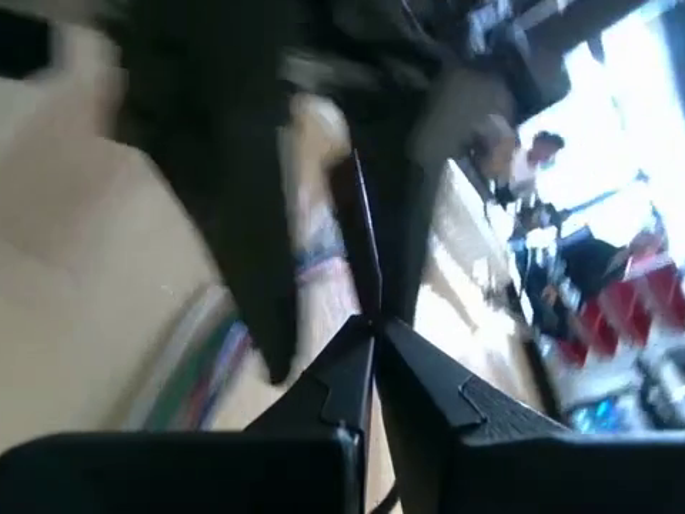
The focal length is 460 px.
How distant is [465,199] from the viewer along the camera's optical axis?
52.4cm

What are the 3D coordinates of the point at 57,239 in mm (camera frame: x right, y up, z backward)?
(-92, 6, -149)

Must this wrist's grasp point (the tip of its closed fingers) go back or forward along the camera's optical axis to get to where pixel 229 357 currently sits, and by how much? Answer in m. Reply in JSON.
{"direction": "forward", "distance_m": 0.077}

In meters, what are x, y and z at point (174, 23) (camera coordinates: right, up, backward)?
(-0.029, 0.041, -0.081)

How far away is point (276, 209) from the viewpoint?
0.091m

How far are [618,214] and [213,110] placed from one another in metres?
3.741

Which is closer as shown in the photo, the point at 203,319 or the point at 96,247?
the point at 96,247

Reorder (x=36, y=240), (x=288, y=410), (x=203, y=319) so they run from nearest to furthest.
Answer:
1. (x=288, y=410)
2. (x=36, y=240)
3. (x=203, y=319)

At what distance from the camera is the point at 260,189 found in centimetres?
8.9

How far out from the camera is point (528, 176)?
260.8cm

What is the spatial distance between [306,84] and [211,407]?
116 mm

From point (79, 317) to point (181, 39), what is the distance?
0.099 metres

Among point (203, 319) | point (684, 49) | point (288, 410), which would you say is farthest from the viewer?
point (684, 49)

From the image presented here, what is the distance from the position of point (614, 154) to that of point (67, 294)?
3750mm

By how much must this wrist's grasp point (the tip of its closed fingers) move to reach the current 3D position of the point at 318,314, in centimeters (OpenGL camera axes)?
(-2.2, -1.3, -14.6)

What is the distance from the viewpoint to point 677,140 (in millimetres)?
3167

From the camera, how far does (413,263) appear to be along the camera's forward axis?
0.368 feet

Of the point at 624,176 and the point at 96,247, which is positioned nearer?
the point at 96,247

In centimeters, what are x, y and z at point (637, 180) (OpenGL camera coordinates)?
(203.7, 52.7, -322.9)

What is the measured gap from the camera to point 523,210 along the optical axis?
2.704 metres

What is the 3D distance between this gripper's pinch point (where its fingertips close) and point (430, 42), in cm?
7.9

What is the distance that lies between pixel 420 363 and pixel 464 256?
1.558 ft

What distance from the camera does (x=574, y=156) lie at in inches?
130.46

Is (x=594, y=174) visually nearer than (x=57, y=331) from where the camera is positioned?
No

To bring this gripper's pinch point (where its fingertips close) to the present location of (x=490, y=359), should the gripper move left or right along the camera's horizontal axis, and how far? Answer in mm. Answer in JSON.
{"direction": "right", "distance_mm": 142}

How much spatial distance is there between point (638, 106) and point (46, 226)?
3817 millimetres

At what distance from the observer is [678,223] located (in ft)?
10.524
